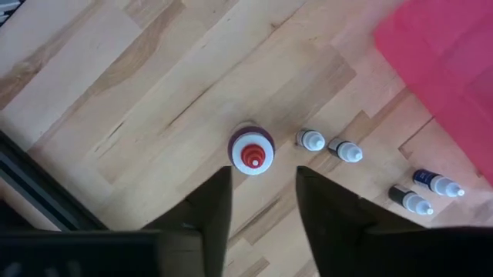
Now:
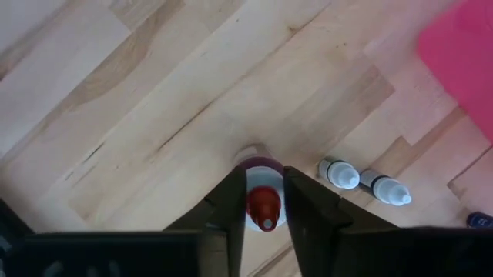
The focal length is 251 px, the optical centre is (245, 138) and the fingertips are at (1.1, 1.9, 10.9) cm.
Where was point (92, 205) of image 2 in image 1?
[116, 172]
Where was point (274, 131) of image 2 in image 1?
[261, 109]
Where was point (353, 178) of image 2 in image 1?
[319, 141]
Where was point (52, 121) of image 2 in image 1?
[82, 104]
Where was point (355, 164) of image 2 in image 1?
[325, 133]
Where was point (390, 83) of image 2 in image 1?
[353, 68]
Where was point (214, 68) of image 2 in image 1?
[211, 59]
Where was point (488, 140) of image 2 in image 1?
[430, 113]
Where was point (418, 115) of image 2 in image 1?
[375, 93]
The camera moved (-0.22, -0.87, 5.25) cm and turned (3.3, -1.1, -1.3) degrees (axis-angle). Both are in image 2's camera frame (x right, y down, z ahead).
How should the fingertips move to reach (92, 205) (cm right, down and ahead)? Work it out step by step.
Match in image 1: (116, 172)
Lens distortion: small
Without the rotation = (116, 172) rotated by (-3.3, 1.1, 1.3) degrees = (120, 184)
Shift in x = 120 - 92 = 28 px
Pixels from centre = 120 - 245 = -125 px
Depth = (focal length * move right - pixels from centre * move ahead) / shift = (251 * (-0.22) - (-125) * 5.25) / 28 = (-55.22 - (-656.25)) / 28 = 601.03 / 28 = 21.5 cm
Right of the camera: about -13.3 cm
Down from the camera: about 5.9 cm
Offset = (right, down, depth) - fingertips = (-13.3, 5.9, 21.5) - (1.1, 1.9, 10.9) = (-14.4, 4.0, 10.6) cm
Between the fingers? no
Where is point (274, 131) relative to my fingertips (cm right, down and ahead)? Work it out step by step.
Match in image 1: (261, 109)
Lens distortion: small
Without the rotation = (261, 109) rotated by (-3.3, 1.1, 1.3) degrees = (266, 124)
Shift in x = 266 - 274 = -8 px, too small to triangulate
Depth: about 20.4 cm
Right of the camera = (x - centre x) * depth / focal length = (274 - 245) * 20.4 / 251 = 2.4 cm
Down from the camera = (y - centre y) * depth / focal length = (131 - 138) * 20.4 / 251 = -0.6 cm
Offset = (right, down, depth) - fingertips = (2.4, -0.6, 20.4) - (1.1, 1.9, 10.9) = (1.3, -2.5, 9.5) cm
Between the fingers? no
